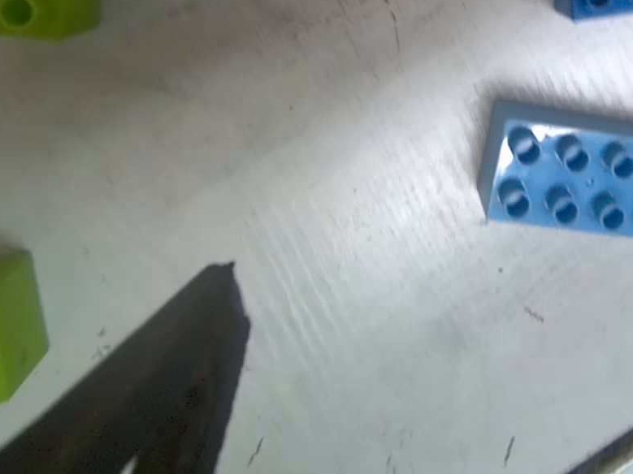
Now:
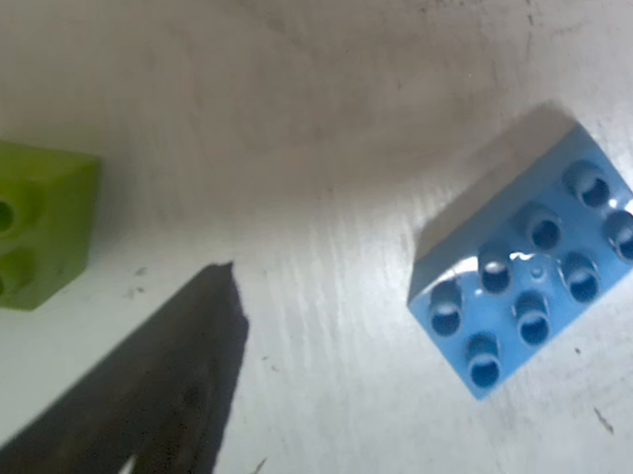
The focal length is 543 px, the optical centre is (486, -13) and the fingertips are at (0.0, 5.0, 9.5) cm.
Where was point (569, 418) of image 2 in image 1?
[505, 322]
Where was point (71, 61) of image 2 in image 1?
out of view
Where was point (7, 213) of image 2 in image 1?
out of view
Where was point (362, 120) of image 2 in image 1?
[264, 146]
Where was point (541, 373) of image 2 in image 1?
[475, 296]
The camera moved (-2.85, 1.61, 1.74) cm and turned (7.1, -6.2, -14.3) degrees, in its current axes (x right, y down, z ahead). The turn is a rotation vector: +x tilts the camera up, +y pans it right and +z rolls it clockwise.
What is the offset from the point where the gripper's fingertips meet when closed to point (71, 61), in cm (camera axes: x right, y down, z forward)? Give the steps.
Same point in image 1: out of view, so can't triangulate
Depth by eye ≈ 15.3 cm
Right of the camera = (x − centre x) × depth / focal length = (71 − 486) × 15.3 / 543 = -11.7 cm
Down from the camera = (y − centre y) × depth / focal length = (61 − (-13)) × 15.3 / 543 = 2.1 cm
Offset = (right, down, depth) − fingertips = (-11.7, 2.1, 15.3) − (0.0, 5.0, 9.5) = (-11.7, -2.9, 5.8) cm
Between the fingers? no
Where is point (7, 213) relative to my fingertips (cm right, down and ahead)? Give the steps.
Same point in image 1: out of view, so can't triangulate
Depth by eye ≈ 13.4 cm
Right of the camera ≈ -11.9 cm
Down from the camera ≈ 5.2 cm
Offset = (right, down, depth) − fingertips = (-11.9, 5.2, 13.4) − (0.0, 5.0, 9.5) = (-11.9, 0.2, 3.9) cm
Between the fingers? no
